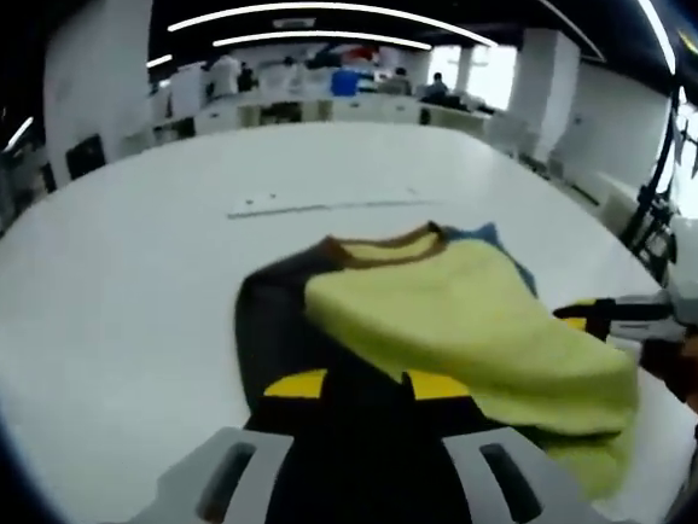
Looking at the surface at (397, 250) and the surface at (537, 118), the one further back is the surface at (537, 118).
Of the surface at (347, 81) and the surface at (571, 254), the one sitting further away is the surface at (347, 81).
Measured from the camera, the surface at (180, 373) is 0.145 m away.
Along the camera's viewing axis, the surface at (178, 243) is 0.262 m out.
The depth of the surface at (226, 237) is 0.273 m.
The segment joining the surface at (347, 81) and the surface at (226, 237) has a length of 2.163 m.
